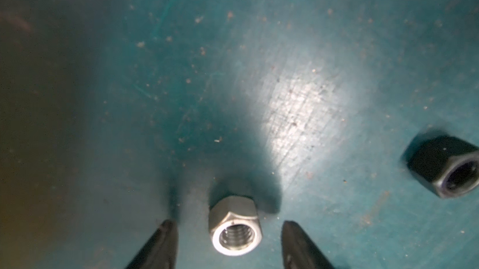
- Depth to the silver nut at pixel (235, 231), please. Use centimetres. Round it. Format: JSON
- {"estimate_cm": 9}
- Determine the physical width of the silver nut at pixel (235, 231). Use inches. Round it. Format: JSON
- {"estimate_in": 1}
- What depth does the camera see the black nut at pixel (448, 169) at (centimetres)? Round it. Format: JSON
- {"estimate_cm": 8}
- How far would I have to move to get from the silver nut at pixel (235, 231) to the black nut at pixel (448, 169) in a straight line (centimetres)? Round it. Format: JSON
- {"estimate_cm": 10}
